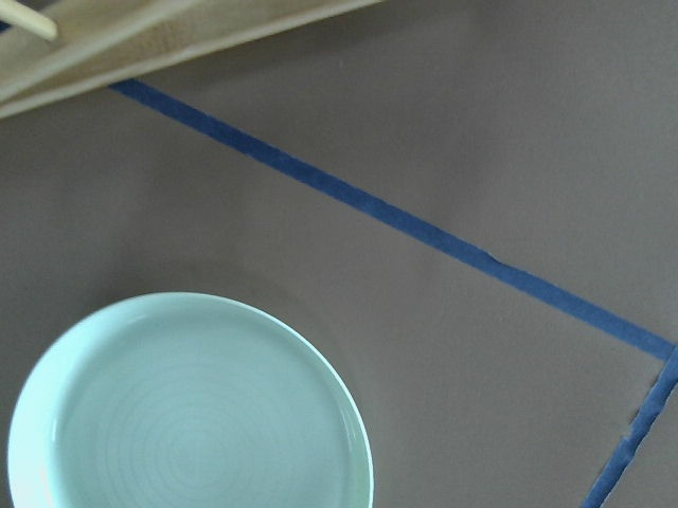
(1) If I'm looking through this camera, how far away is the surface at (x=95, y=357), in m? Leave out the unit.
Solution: 0.261
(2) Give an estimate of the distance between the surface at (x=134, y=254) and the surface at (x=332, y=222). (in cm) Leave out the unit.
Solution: 10.9
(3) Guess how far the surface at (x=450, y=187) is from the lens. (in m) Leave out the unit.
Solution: 0.248
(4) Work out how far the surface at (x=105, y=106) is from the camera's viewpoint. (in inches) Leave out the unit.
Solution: 10.1
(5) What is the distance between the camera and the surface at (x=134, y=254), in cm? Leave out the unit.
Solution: 26.6
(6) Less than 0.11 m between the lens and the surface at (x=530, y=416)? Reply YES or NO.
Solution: NO
